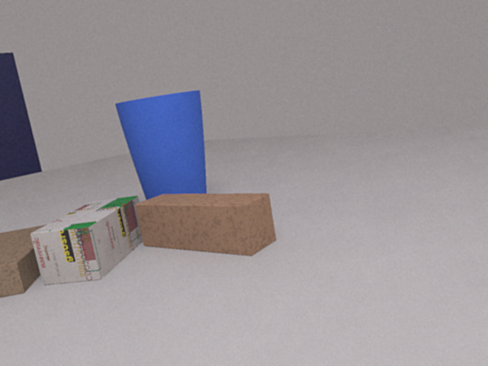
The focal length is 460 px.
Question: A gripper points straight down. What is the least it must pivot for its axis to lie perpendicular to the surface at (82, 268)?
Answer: 90°

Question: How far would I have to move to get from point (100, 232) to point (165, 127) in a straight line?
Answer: 5.0 inches

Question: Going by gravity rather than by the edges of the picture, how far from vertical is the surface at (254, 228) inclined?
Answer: 0°

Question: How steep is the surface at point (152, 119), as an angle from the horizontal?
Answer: 85°

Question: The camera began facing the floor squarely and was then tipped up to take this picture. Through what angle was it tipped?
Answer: 79°

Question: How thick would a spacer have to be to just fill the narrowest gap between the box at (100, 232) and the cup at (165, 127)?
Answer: 1.2 inches

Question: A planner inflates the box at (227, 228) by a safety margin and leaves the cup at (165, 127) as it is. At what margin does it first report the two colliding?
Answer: 0.9 inches

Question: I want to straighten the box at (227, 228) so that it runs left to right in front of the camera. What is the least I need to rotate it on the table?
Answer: 36°

